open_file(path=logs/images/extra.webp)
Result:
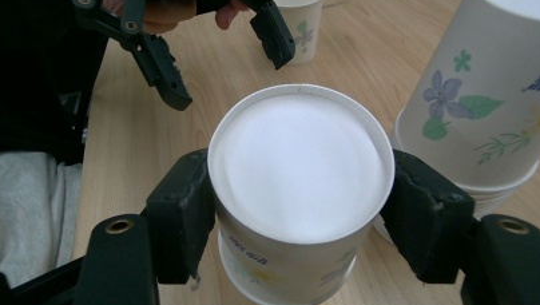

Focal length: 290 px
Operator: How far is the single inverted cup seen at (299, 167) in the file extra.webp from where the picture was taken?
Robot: Roughly 86 millimeters.
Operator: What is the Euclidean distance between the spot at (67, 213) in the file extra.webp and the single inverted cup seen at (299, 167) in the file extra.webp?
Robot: I get 295 millimeters.
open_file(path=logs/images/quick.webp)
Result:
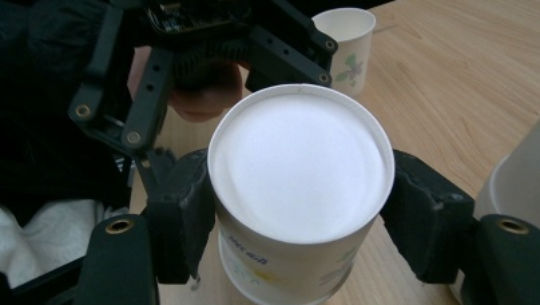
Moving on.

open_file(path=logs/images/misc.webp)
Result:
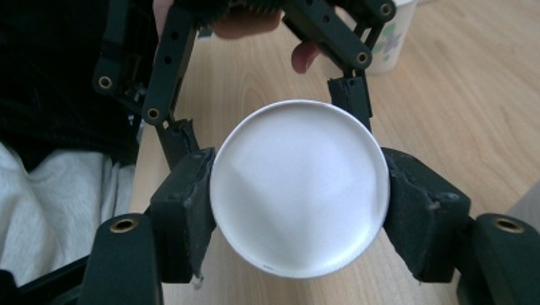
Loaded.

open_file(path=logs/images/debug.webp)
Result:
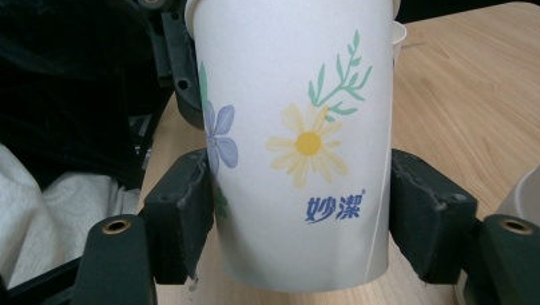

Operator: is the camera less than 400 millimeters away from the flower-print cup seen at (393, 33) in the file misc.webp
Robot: yep
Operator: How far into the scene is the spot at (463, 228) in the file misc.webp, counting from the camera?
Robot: Estimated at 68 millimeters.
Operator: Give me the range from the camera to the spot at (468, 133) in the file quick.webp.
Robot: Approximately 271 millimeters.
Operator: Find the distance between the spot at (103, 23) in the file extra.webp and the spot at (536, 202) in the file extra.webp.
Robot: Around 327 millimeters, point to point.
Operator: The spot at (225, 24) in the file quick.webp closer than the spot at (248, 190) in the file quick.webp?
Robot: nope
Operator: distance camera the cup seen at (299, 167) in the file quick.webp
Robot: I'd estimate 86 millimeters.
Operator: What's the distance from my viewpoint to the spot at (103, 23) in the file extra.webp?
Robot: 148 millimeters, roughly.
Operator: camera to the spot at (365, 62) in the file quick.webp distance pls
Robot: Maybe 313 millimeters.
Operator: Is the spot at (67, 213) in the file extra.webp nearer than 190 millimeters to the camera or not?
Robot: nope
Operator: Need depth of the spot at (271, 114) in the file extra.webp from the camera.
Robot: The depth is 96 millimeters.
